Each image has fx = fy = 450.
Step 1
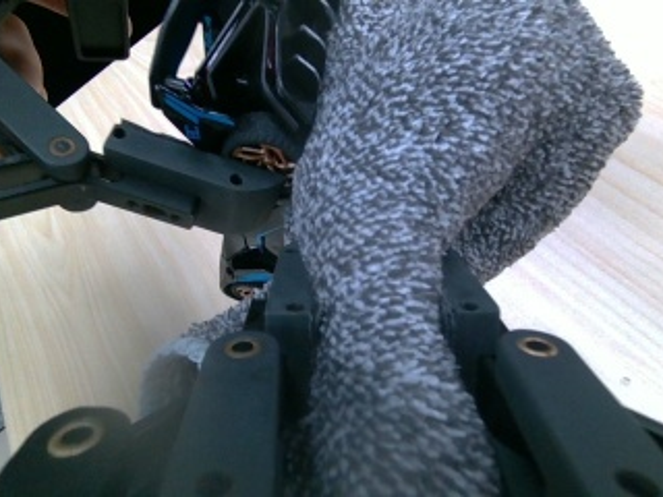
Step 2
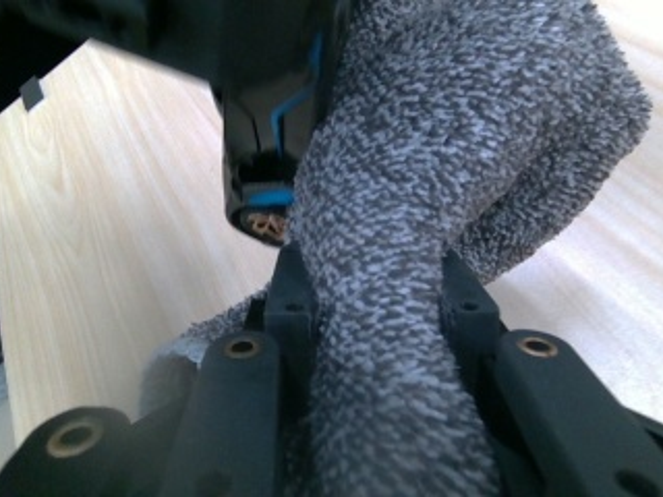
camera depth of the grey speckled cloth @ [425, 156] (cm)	8
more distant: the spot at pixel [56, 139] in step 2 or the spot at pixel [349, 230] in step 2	spot at pixel [56, 139] in step 2
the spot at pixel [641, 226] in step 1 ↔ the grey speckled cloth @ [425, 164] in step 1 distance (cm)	18
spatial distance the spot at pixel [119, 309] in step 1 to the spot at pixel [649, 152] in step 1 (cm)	32
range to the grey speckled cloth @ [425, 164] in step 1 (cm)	8
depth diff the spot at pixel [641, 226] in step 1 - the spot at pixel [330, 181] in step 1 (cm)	13
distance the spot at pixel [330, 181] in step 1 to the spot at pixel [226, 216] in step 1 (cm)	4
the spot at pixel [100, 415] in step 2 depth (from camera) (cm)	6
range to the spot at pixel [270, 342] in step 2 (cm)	7
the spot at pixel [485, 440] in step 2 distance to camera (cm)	6
